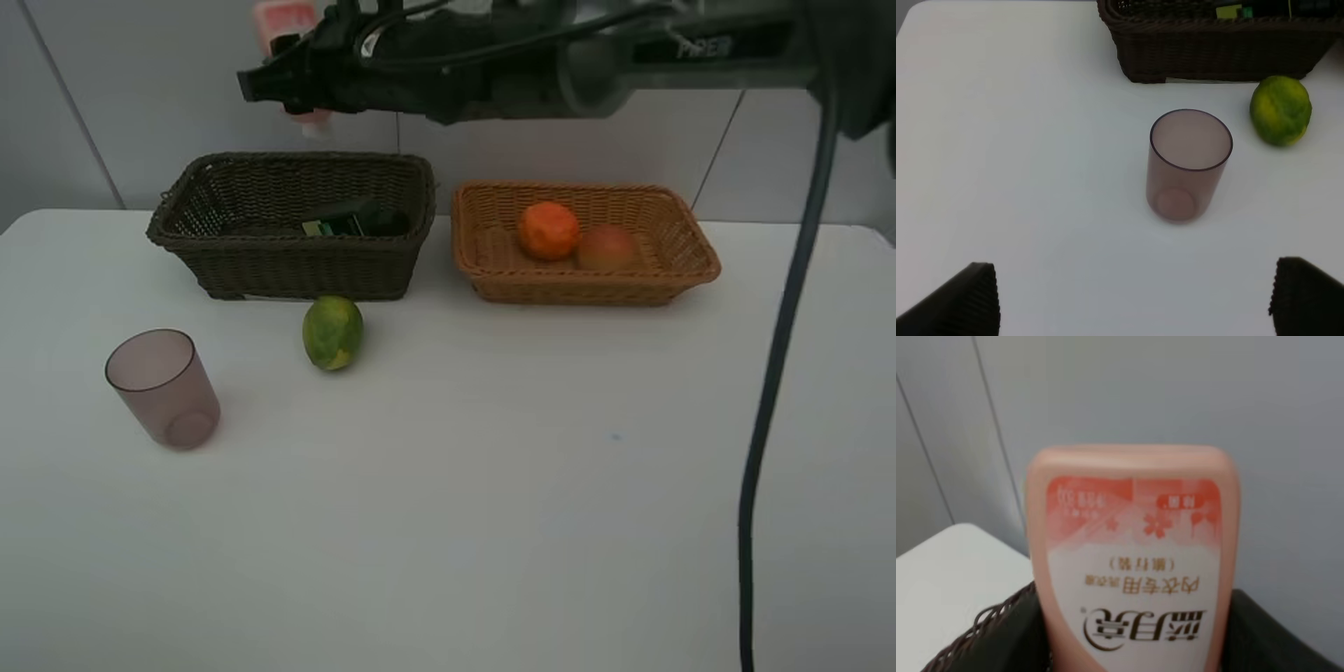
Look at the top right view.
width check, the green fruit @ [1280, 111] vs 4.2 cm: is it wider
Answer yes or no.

yes

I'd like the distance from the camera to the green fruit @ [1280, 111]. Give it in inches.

Maybe 16.9 in.

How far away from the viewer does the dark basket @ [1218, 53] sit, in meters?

Somewhere near 0.481 m.

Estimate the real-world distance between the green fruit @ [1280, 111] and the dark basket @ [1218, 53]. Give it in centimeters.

Around 10.3 cm, point to point.

